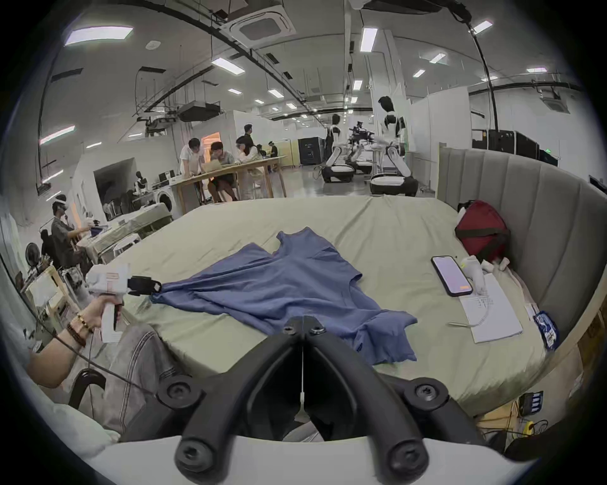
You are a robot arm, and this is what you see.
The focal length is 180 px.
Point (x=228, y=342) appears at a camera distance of 31.2 centimetres.
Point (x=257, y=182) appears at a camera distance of 279.8 centimetres.
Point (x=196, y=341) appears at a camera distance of 30.9 centimetres.
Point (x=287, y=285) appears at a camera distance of 43.6 centimetres.
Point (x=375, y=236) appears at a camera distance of 62.3 centimetres.
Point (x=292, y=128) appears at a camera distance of 697.8 centimetres.
